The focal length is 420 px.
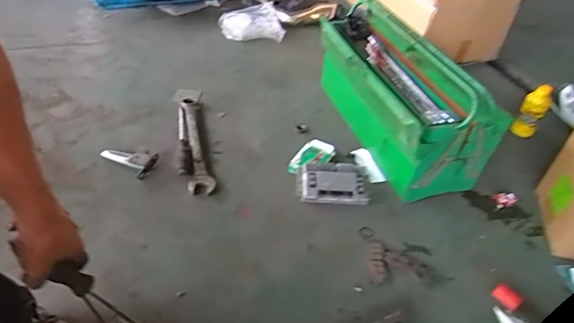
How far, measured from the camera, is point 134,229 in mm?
880

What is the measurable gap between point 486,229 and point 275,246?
0.482 meters

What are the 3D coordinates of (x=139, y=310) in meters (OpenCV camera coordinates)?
(-0.260, 0.263, 0.731)

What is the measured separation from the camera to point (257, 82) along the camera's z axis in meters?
1.394

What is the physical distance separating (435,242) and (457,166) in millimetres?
184

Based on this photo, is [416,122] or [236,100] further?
[236,100]

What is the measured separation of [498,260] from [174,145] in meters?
0.785

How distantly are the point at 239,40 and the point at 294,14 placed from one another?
0.882 feet

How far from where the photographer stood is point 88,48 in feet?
4.715

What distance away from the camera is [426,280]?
82.6cm

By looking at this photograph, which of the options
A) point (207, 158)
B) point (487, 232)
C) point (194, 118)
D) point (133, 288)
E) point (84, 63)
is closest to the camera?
point (133, 288)

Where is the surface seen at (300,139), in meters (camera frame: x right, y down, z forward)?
(0.035, -0.059, 1.118)

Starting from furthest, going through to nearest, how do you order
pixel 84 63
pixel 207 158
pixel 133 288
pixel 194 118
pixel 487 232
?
pixel 84 63 → pixel 194 118 → pixel 207 158 → pixel 487 232 → pixel 133 288

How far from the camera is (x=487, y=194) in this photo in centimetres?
103.4

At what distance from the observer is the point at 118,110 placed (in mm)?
1198

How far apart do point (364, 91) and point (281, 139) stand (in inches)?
10.10

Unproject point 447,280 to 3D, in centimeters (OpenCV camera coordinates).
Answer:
(32.0, 23.9, 83.1)

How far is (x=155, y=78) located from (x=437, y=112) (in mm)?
891

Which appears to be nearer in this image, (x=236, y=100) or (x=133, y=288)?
(x=133, y=288)

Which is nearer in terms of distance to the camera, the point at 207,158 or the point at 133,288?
the point at 133,288

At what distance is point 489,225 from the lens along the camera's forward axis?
952 mm

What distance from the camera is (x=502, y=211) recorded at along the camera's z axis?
101.6cm

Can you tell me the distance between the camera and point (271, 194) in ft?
3.224
